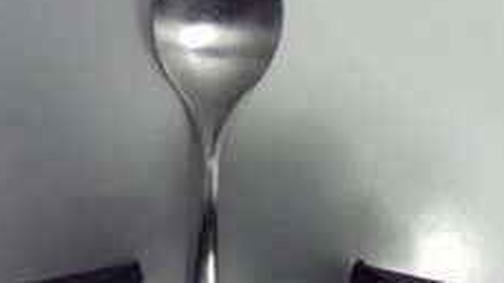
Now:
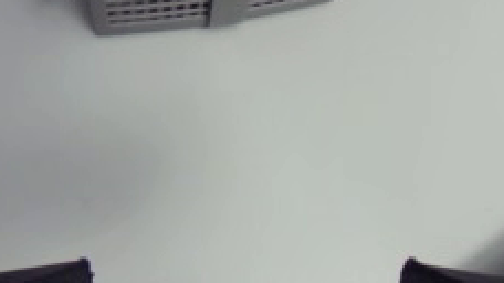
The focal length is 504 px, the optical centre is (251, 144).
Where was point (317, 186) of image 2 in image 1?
out of view
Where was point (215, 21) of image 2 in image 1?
out of view
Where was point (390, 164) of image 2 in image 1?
out of view
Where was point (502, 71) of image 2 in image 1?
out of view
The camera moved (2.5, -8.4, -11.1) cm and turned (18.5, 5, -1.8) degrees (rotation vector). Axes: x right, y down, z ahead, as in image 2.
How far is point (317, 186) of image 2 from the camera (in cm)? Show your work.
In image 1: out of view, so can't triangulate
Depth by eye ≈ 26.1 cm
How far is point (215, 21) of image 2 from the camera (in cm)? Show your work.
In image 1: out of view, so can't triangulate
Depth by eye ≈ 26.6 cm
